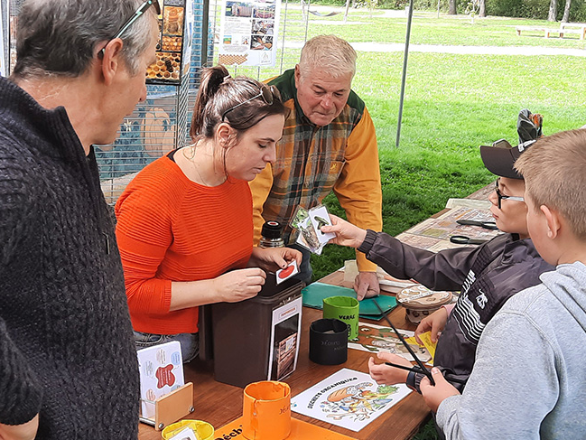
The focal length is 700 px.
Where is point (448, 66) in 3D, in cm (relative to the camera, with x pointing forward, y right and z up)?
(1709, 382, 377)

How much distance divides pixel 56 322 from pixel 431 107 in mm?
13120

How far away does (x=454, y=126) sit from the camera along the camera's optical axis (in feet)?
39.7

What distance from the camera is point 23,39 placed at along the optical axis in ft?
3.52

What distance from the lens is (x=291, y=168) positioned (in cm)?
281

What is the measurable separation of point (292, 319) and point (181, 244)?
0.39 metres

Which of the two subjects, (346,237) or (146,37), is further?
(346,237)

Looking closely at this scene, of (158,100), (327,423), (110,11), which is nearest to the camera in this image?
(110,11)

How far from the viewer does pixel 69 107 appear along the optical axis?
3.63ft

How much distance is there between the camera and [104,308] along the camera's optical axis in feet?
3.73

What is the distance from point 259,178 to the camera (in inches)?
105

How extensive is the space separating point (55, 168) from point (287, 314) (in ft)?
3.58

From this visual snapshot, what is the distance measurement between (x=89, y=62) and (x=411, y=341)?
1.66 metres

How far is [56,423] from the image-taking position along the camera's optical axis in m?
1.06

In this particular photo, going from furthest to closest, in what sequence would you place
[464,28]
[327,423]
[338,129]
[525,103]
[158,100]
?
[464,28] > [525,103] > [158,100] > [338,129] > [327,423]

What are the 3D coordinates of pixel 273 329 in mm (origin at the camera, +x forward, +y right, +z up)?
(1960, -56, -305)

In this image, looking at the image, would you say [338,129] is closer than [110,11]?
No

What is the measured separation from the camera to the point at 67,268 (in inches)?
41.5

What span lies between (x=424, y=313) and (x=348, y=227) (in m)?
0.46

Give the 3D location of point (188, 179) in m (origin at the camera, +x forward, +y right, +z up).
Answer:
(2.01, -0.30, 0.12)

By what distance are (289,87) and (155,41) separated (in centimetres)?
162

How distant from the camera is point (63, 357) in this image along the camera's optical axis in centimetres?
108

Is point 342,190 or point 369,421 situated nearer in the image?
point 369,421
